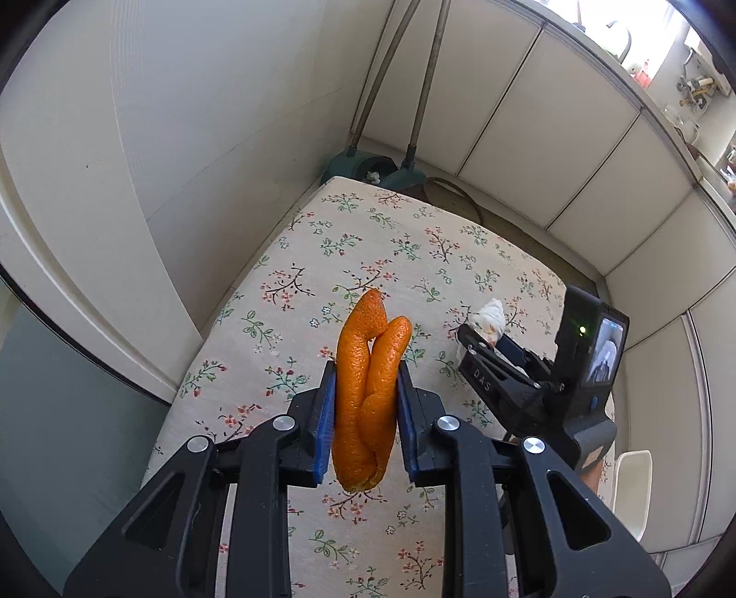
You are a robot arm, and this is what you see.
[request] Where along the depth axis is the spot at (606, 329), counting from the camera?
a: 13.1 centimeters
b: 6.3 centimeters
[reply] a
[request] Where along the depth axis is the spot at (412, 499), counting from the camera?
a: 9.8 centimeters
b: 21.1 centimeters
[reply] b
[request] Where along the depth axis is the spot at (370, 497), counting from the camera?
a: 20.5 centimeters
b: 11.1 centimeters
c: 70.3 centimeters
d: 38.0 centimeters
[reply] a
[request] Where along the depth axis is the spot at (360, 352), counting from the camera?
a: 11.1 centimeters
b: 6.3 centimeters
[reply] a
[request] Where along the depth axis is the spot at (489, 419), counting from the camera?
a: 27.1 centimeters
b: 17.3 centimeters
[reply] a
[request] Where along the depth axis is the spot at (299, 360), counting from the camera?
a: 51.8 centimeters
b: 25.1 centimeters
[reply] b
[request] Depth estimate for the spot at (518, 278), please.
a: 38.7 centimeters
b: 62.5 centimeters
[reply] a
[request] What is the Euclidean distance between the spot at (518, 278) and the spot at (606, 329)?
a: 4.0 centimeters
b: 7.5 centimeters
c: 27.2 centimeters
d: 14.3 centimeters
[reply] c
